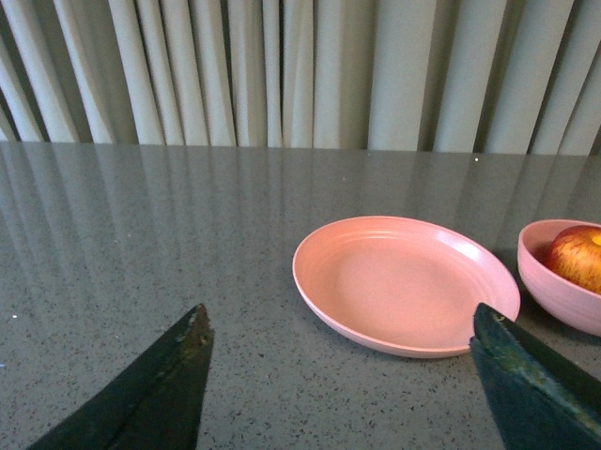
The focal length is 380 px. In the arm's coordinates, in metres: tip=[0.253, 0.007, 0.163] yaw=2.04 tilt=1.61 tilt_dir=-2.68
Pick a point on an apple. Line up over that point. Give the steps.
Apple: at (575, 252)
Where the gripper would land: below the image
Offset right in the image ≈ 0.227 m
Offset up in the image ≈ 0.187 m
Image right, in the arm's axes = (cos(yaw), sin(yaw)) = (cos(2.04), sin(2.04)) = (-0.452, 0.892)
Image up, in the arm's axes = (-sin(yaw), cos(yaw)) = (-0.892, -0.452)
Move = offset right * image right + offset up * image up = 0.227 * (-0.452, 0.892) + 0.187 * (-0.892, -0.452) = (-0.269, 0.118) m
Goal = tip + move = (0.253, 0.007) + (-0.269, 0.118) = (-0.016, 0.125) m
Length of the move = sqrt((-0.269)^2 + 0.118^2) = 0.294 m
Lined up already (within 0.02 m)? 0.294 >= 0.02, so no
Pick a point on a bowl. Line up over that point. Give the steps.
Bowl: at (568, 302)
Where the gripper would land: below the image
Offset right in the image ≈ 0.196 m
Offset up in the image ≈ 0.139 m
Image right, in the arm's axes = (cos(yaw), sin(yaw)) = (cos(2.04), sin(2.04)) = (-0.452, 0.892)
Image up, in the arm's axes = (-sin(yaw), cos(yaw)) = (-0.892, -0.452)
Move = offset right * image right + offset up * image up = 0.196 * (-0.452, 0.892) + 0.139 * (-0.892, -0.452) = (-0.213, 0.112) m
Goal = tip + move = (0.253, 0.007) + (-0.213, 0.112) = (0.040, 0.119) m
Length of the move = sqrt((-0.213)^2 + 0.112^2) = 0.241 m
Lined up already (within 0.02 m)? 0.241 >= 0.02, so no
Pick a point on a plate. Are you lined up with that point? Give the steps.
Plate: at (399, 285)
Where the gripper would land: below the image
Offset right in the image ≈ 0.091 m
Offset up in the image ≈ 0.207 m
Image right, in the arm's axes = (cos(yaw), sin(yaw)) = (cos(2.04), sin(2.04)) = (-0.452, 0.892)
Image up, in the arm's axes = (-sin(yaw), cos(yaw)) = (-0.892, -0.452)
Move = offset right * image right + offset up * image up = 0.091 * (-0.452, 0.892) + 0.207 * (-0.892, -0.452) = (-0.226, -0.012) m
Goal = tip + move = (0.253, 0.007) + (-0.226, -0.012) = (0.027, -0.005) m
Length of the move = sqrt((-0.226)^2 + (-0.012)^2) = 0.226 m
Lined up (within 0.02 m)? 0.226 >= 0.02, so no
